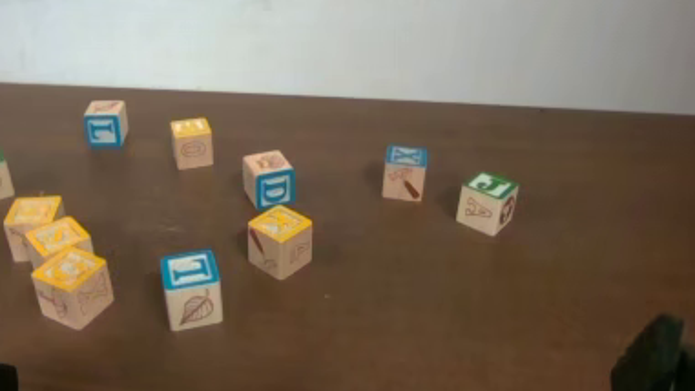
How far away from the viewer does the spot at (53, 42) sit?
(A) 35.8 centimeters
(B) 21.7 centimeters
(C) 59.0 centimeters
(C)
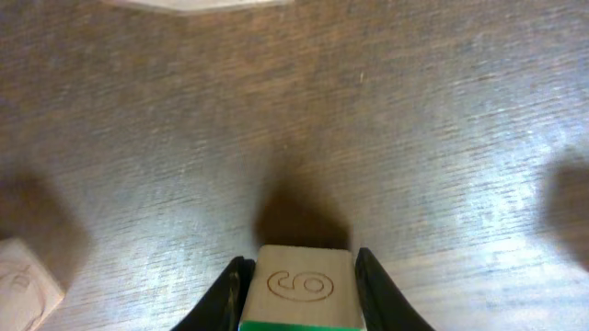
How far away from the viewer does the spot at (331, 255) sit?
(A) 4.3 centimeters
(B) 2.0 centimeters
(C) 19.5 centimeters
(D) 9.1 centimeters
(D)
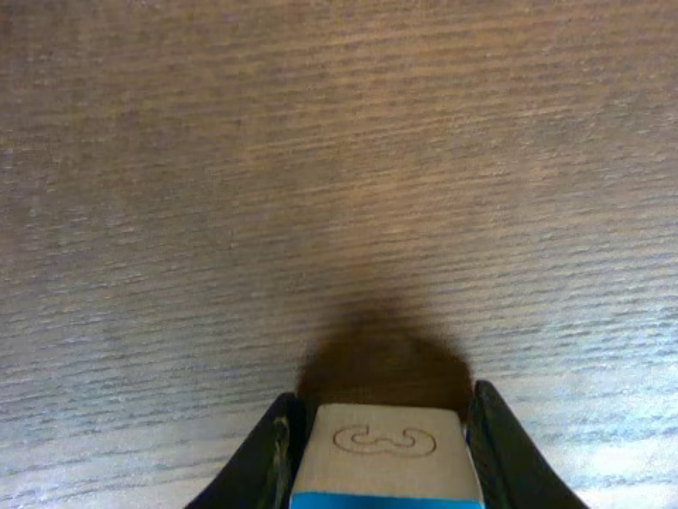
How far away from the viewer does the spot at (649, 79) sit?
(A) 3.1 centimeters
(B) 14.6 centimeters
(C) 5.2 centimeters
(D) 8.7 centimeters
(D)
